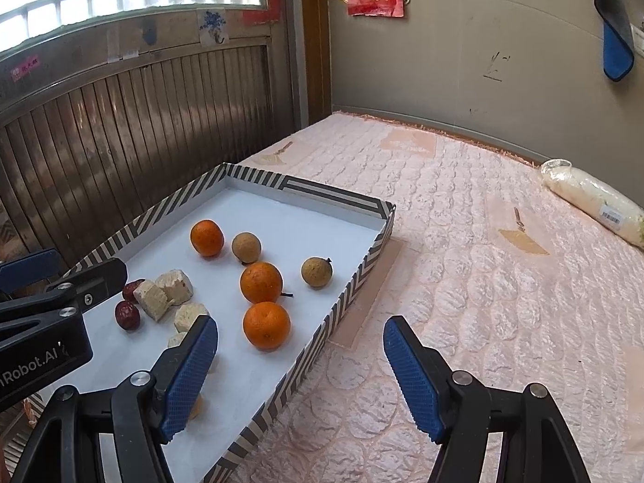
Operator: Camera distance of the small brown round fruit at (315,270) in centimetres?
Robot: It's 21.7 centimeters away.
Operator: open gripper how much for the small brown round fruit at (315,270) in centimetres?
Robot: Close to 2.5 centimeters.
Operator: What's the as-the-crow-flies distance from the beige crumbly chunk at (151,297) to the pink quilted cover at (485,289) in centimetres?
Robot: Estimated: 28.3 centimeters.
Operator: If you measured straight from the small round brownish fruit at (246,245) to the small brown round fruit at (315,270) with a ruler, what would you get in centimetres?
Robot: My estimate is 6.5 centimeters.
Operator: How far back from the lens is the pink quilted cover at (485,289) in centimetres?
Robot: Depth: 21.5 centimeters.
